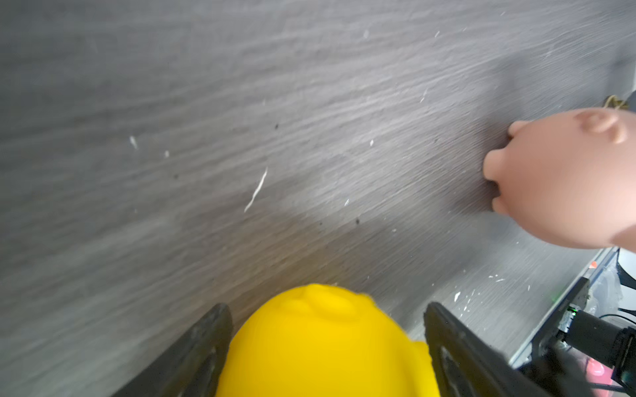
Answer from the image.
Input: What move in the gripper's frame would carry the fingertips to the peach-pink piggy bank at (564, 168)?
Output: right by 7.0 inches, up by 1.1 inches and forward by 3.6 inches
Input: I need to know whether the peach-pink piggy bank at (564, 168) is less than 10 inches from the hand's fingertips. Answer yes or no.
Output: yes
